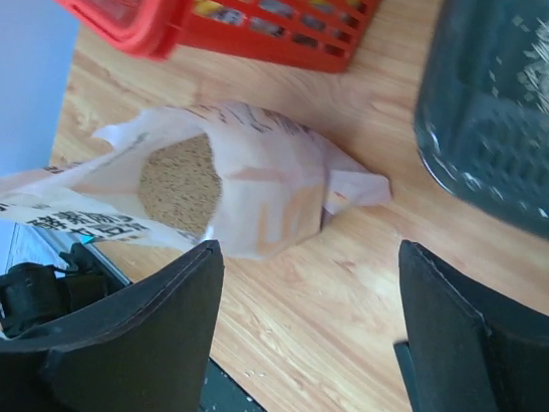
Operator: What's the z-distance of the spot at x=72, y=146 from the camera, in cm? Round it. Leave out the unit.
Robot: 75
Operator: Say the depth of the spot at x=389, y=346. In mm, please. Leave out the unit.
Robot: 399
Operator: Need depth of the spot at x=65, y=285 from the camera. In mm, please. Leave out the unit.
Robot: 620
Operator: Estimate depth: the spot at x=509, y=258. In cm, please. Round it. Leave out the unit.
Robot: 33
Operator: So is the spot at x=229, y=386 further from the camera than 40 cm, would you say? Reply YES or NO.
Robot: YES.
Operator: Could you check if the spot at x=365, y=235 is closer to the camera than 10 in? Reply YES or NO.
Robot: NO.
